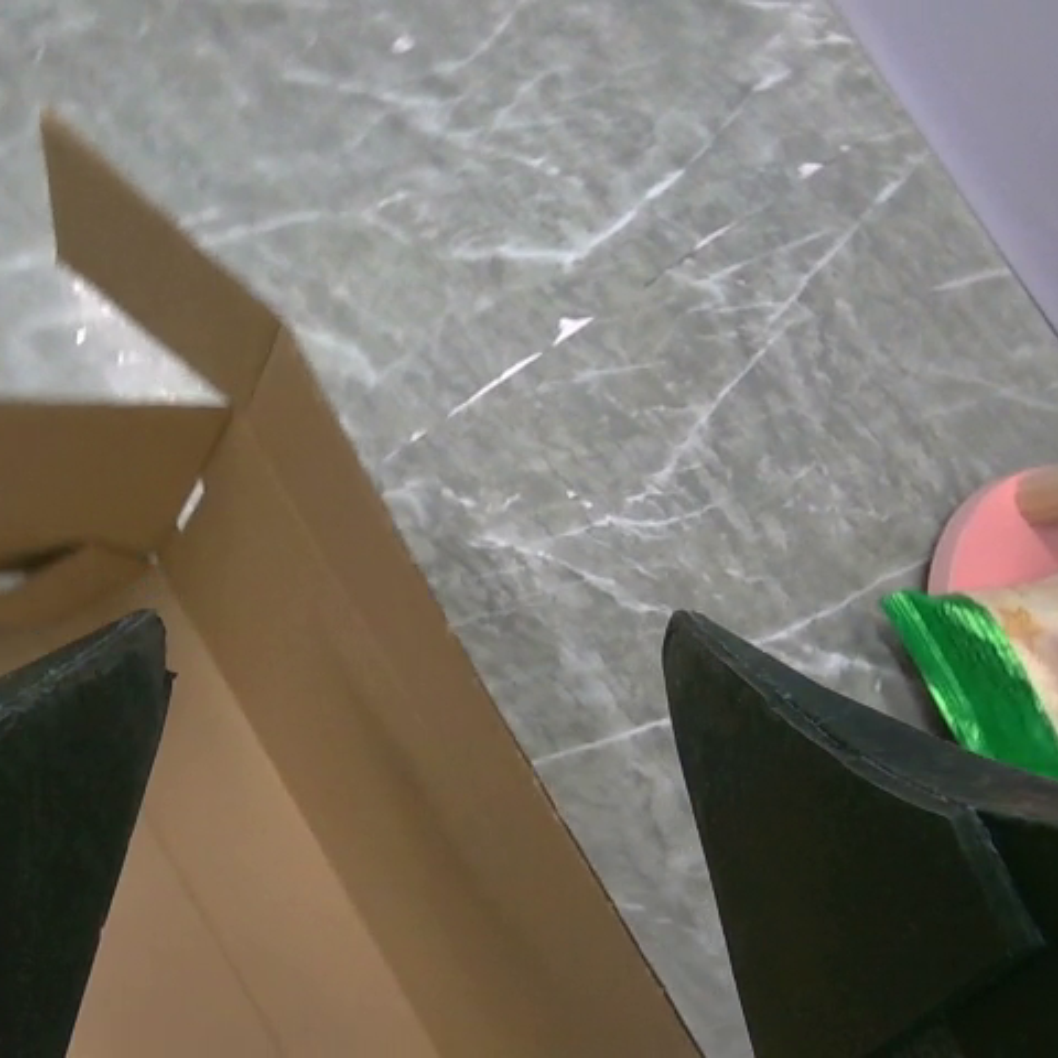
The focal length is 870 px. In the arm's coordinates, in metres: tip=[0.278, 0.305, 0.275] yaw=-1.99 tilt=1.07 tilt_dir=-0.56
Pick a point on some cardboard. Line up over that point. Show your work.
Cardboard: at (355, 876)
Going straight down, the gripper lands at: (299, 663)
Offset right in the picture ≈ 0.027 m
Offset up in the picture ≈ -0.092 m
Picture right, in the arm's axes = (cos(yaw), sin(yaw)) = (cos(-1.99), sin(-1.99)) = (-0.407, -0.913)
Picture up, in the arm's axes = (-sin(yaw), cos(yaw)) = (0.913, -0.407)
Move = offset right * picture right + offset up * picture up = 0.027 * (-0.407, -0.913) + (-0.092) * (0.913, -0.407) = (-0.095, 0.013) m
New position = tip + move = (0.278, 0.305) + (-0.095, 0.013) = (0.183, 0.318) m
Length of the move = sqrt((-0.095)^2 + 0.013^2) = 0.096 m
Already lined up (within 0.02 m)? 0.096 >= 0.02, so no
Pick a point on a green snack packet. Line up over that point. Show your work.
Green snack packet: at (1028, 666)
Going straight down, the gripper lands at: (299, 663)
Offset right in the picture ≈ 0.337 m
Offset up in the picture ≈ -0.001 m
Picture right, in the arm's axes = (cos(yaw), sin(yaw)) = (cos(-1.99), sin(-1.99)) = (-0.407, -0.913)
Picture up, in the arm's axes = (-sin(yaw), cos(yaw)) = (0.913, -0.407)
Move = offset right * picture right + offset up * picture up = 0.337 * (-0.407, -0.913) + (-0.001) * (0.913, -0.407) = (-0.138, -0.307) m
New position = tip + move = (0.278, 0.305) + (-0.138, -0.307) = (0.140, -0.002) m
Length of the move = sqrt((-0.138)^2 + (-0.307)^2) = 0.337 m
Already lined up (within 0.02 m)? 0.337 >= 0.02, so no
